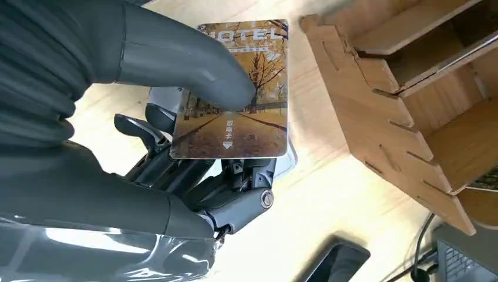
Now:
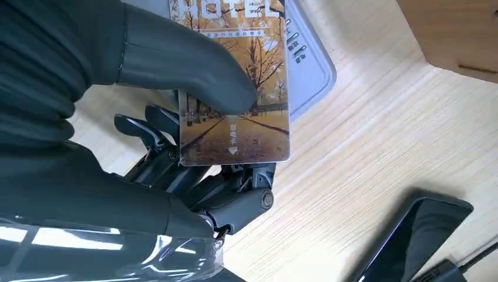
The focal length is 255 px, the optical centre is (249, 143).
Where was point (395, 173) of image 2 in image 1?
[323, 223]
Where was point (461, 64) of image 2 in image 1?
[367, 161]
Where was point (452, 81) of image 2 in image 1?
[364, 167]
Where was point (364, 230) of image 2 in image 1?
[297, 265]
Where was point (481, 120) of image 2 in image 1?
[379, 194]
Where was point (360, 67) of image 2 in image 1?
[310, 150]
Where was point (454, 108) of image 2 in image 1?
[364, 184]
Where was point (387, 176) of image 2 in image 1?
[318, 225]
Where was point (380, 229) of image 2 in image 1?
[308, 265]
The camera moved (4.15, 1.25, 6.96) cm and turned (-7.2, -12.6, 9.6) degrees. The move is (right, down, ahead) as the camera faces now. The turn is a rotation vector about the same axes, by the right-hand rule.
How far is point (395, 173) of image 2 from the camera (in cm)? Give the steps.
Match in image 1: (323, 223)
Lens distortion: small
With the camera's turn undone = (323, 223) rotated by (7.2, 12.6, -9.6) degrees = (397, 176)
Disparity in y = 176 - 173 = 3 px, too small to triangulate
Depth ≈ 23.1 cm
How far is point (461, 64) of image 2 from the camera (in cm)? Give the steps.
Match in image 1: (367, 161)
Lens distortion: small
With the camera's turn undone = (367, 161) rotated by (7.2, 12.6, -9.6) degrees = (443, 101)
Disparity in y = 101 - 64 = 37 px
Pixels from centre = 101 - 143 = -42 px
Depth = (focal length * move down - pixels from centre * move ahead) / disparity = (255 * 1.25 - (-42) * 6.96) / 37 = (318.75 - (-292.32)) / 37 = 611.07 / 37 = 16.5 cm
